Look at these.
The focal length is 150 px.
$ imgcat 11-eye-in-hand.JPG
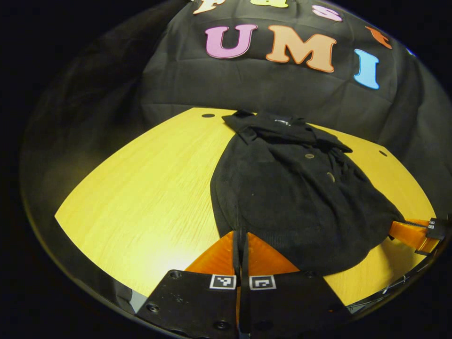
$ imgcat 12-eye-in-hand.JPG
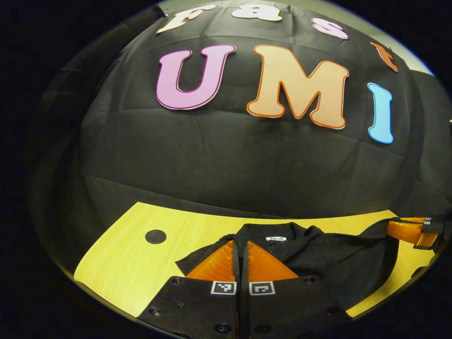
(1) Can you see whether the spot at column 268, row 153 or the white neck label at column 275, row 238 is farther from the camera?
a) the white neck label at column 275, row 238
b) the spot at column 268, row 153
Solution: b
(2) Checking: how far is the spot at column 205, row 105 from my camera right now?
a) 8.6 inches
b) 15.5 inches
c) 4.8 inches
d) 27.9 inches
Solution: b
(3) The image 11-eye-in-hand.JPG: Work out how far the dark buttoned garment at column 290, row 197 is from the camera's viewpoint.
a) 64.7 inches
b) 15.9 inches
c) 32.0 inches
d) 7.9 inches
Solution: d
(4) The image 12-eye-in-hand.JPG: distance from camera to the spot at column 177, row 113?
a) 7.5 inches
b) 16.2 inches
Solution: b
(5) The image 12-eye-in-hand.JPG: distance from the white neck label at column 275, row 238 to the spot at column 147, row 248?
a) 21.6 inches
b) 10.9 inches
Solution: b
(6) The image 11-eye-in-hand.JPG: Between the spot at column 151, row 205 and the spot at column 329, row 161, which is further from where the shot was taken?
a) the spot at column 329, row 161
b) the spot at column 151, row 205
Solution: a
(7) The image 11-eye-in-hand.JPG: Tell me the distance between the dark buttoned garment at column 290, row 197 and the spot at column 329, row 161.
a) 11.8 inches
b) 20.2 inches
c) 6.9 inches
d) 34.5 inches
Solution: c
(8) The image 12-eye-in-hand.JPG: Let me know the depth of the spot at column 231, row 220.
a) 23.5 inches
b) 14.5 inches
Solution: b
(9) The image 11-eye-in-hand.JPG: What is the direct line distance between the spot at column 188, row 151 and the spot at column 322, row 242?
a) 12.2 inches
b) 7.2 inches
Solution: a
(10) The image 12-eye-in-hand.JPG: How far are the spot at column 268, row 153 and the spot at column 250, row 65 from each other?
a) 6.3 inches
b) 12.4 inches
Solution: b
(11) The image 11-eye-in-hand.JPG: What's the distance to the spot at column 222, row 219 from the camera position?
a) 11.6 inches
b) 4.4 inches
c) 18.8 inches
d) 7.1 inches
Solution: d
